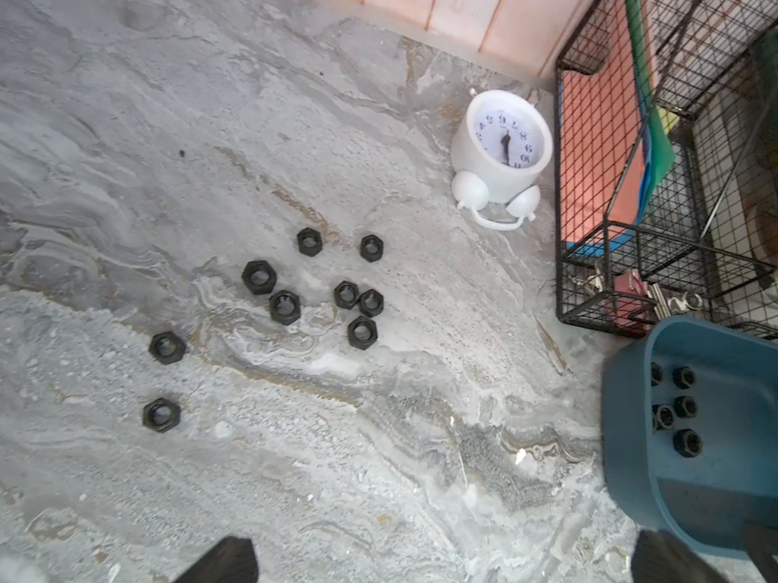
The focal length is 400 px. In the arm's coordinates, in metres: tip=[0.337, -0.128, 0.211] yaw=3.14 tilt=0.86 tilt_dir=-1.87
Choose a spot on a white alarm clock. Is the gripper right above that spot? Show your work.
White alarm clock: pixel (502, 143)
Going straight down, the gripper lands at: (353, 498)
Offset right in the image: about 0.111 m
Offset up in the image: about 0.279 m
Image right, in the arm's axes = (cos(yaw), sin(yaw)) = (cos(3.14), sin(3.14)) = (-1.000, 0.002)
Image up, in the arm's axes = (-sin(yaw), cos(yaw)) = (-0.002, -1.000)
Move = offset right * image right + offset up * image up = 0.111 * (-1.000, 0.002) + 0.279 * (-0.002, -1.000) = (-0.112, -0.279) m
Goal = tip + move = (0.337, -0.128) + (-0.112, -0.279) = (0.225, -0.407) m
Length of the move = sqrt((-0.112)^2 + (-0.279)^2) = 0.301 m
Lined up (within 0.02 m)? 0.301 >= 0.02, so no
